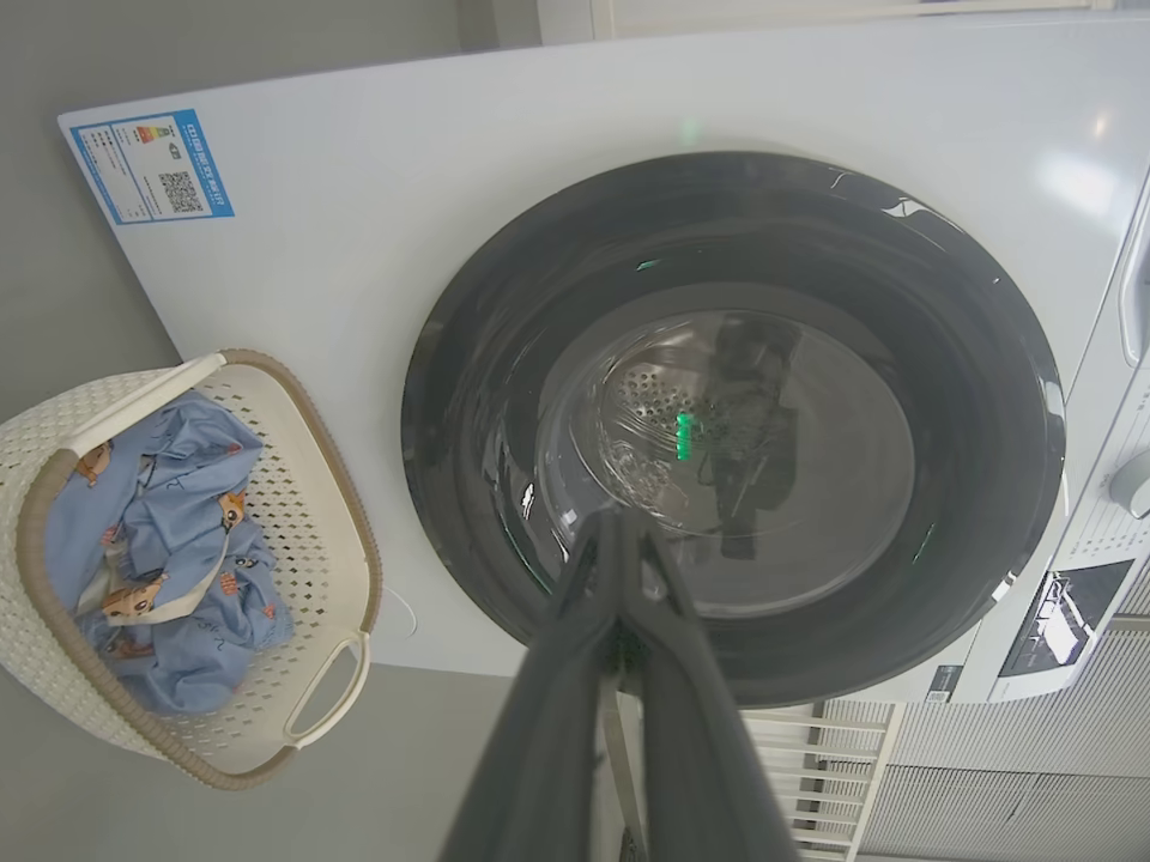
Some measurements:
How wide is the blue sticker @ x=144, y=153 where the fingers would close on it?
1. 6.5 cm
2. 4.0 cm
1
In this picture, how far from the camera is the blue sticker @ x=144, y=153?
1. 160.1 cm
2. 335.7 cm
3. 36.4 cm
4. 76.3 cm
3
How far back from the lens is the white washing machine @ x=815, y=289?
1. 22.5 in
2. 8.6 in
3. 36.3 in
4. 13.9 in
4
